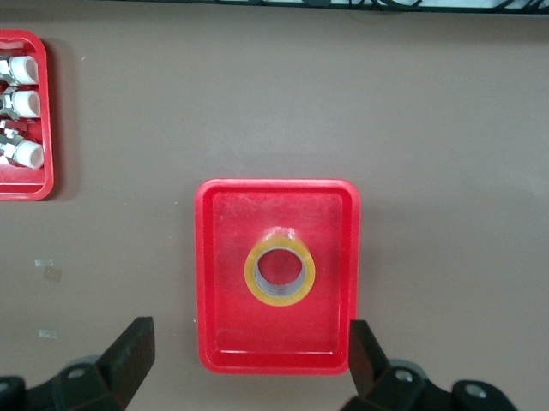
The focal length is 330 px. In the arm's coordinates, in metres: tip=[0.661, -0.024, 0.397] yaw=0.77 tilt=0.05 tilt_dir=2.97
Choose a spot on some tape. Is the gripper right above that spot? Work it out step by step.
Tape: pixel (280, 274)
Spot straight below the gripper: (274, 223)
Error right in the image: about 0.008 m
Error up in the image: about -0.088 m
Image right, in the arm's axes = (cos(yaw), sin(yaw)) = (cos(0.77), sin(0.77)) = (0.718, 0.696)
Image up, in the arm's axes = (-sin(yaw), cos(yaw)) = (-0.696, 0.718)
Move = error right * image right + error up * image up = 0.008 * (0.718, 0.696) + (-0.088) * (-0.696, 0.718) = (0.067, -0.058) m
New position = tip + move = (0.661, -0.024) + (0.067, -0.058) = (0.728, -0.082) m
Length of the move = sqrt(0.067^2 + (-0.058)^2) = 0.089 m
Lined up (within 0.02 m)? 0.089 >= 0.02, so no
